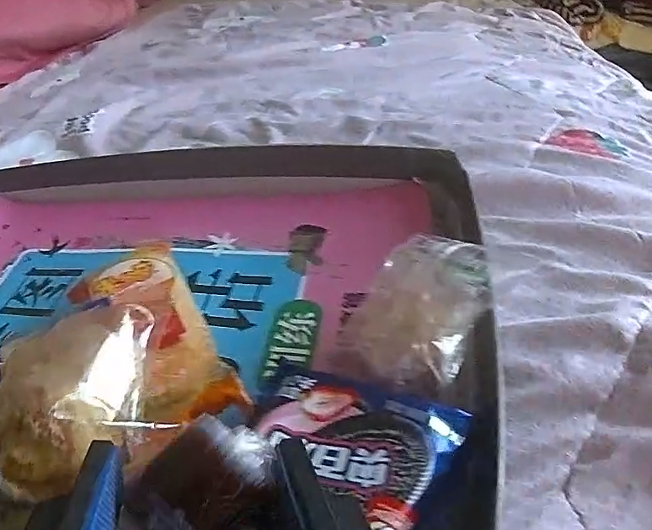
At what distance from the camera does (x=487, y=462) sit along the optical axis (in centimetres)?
12.5

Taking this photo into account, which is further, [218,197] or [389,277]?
[218,197]

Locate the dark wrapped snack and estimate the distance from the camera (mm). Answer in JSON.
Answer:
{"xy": [197, 486], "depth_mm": 97}

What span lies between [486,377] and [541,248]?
119 millimetres

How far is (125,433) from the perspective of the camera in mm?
126

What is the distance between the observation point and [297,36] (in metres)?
0.675

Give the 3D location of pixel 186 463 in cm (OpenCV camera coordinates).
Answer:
(-2.8, 4.1, 9.9)

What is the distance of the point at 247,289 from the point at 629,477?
0.576 ft

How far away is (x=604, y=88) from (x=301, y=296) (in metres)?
0.498

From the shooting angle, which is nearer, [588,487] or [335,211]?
[588,487]

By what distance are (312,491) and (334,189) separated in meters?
0.202

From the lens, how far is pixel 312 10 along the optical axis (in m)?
0.795

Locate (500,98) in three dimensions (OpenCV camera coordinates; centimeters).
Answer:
(16.9, -15.5, 44.9)

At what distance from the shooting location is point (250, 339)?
0.200 m

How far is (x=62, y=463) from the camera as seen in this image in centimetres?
11.3

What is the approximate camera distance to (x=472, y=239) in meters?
0.206

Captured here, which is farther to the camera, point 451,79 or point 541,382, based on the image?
point 451,79

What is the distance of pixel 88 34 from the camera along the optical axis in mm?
808
